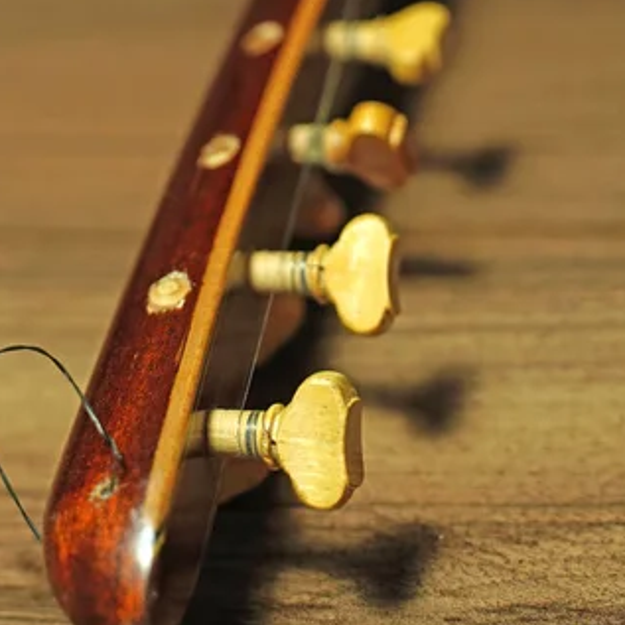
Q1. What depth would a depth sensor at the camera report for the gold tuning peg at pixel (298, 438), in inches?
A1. 18.7 inches.

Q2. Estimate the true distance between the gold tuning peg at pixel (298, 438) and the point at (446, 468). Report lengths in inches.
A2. 3.4 inches.

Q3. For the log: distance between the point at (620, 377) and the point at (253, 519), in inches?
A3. 4.1 inches.

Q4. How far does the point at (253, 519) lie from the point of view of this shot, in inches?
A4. 21.5 inches.

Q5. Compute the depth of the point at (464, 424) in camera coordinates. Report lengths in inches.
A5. 22.2 inches.

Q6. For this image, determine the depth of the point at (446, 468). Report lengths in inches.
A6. 21.8 inches.

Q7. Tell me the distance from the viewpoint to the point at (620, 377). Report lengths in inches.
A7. 22.4 inches.

